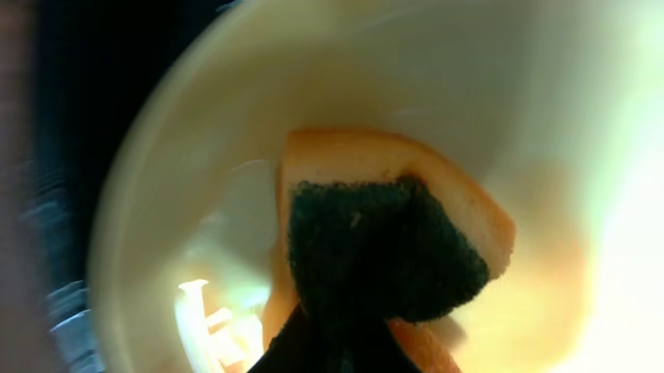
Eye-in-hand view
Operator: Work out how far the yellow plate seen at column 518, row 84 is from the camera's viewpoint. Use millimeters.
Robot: Close to 92 mm.
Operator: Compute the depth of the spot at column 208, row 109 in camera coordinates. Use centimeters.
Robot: It's about 8.6 cm away.
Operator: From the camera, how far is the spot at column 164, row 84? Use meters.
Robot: Roughly 0.083 m.
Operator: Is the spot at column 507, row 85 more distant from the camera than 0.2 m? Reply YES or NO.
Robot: NO
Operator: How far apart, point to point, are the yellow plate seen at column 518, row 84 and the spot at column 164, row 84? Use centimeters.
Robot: Around 9.3 cm.
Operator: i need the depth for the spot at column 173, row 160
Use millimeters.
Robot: The camera is 88 mm from the spot at column 173, row 160.
